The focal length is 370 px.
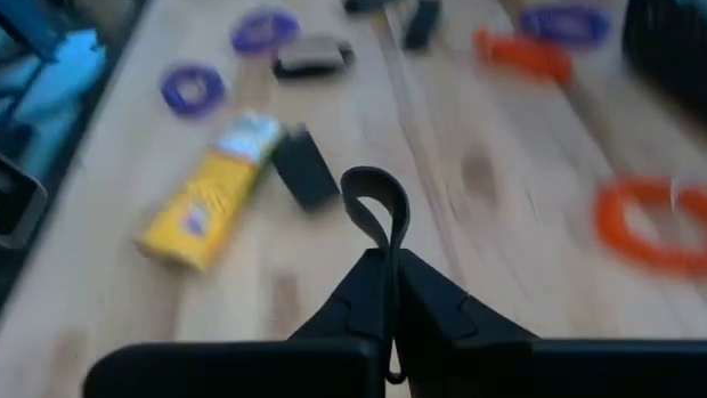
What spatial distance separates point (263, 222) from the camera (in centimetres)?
19.7

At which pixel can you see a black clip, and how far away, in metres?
(307, 168), 0.184 metres

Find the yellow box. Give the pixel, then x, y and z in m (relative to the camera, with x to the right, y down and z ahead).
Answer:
(209, 204), at (-0.072, 0.003, 0.187)

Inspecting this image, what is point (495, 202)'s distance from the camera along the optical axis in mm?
183

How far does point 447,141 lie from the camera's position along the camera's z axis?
0.211 metres

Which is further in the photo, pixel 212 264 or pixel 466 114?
pixel 466 114

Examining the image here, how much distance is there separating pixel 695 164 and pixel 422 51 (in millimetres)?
170

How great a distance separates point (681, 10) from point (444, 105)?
4.73 inches

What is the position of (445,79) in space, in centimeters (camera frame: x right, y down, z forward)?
(6.0, -7.9, 24.2)

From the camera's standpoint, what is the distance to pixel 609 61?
22.9 cm

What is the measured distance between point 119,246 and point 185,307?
61 millimetres

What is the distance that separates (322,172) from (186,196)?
0.235 feet

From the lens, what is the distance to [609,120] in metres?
0.202

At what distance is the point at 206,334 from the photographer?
0.166 meters

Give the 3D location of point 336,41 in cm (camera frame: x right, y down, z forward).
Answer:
(-1.2, -11.0, 25.9)

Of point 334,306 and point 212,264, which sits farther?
point 212,264

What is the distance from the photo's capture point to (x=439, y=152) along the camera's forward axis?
0.680ft

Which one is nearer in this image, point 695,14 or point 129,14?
point 695,14

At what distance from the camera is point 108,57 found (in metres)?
0.324
